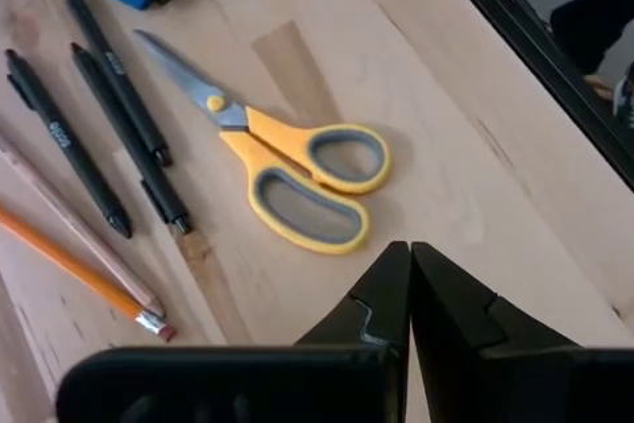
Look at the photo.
<question>gripper left of the wooden pencil near (48, 195)?</question>
<answer>No</answer>
<question>Going sideways, which direction moves the gripper away from the orange pencil near (52, 254): right or left?</question>
<answer>Right</answer>
